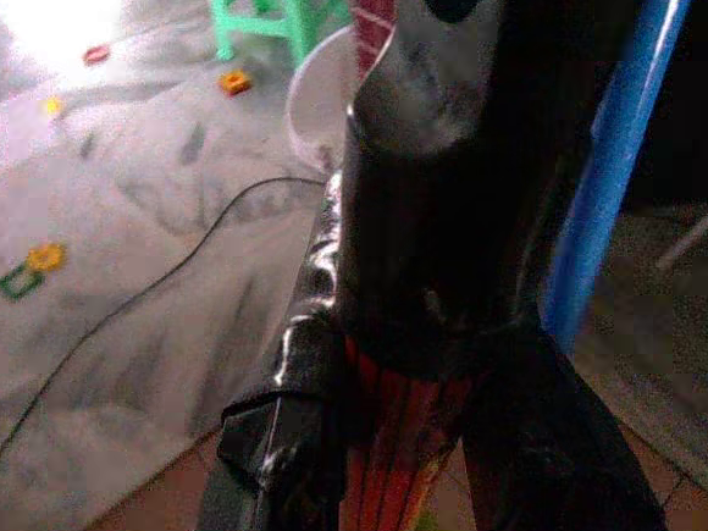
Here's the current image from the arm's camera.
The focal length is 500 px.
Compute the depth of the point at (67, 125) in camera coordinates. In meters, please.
around 1.322 meters
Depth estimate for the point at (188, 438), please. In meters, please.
around 0.836 meters
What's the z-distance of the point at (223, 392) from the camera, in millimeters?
around 877 millimeters
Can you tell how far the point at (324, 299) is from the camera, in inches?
around 2.9 inches
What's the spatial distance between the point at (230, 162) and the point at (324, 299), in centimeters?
around 120.9 centimeters
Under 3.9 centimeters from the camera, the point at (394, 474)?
no
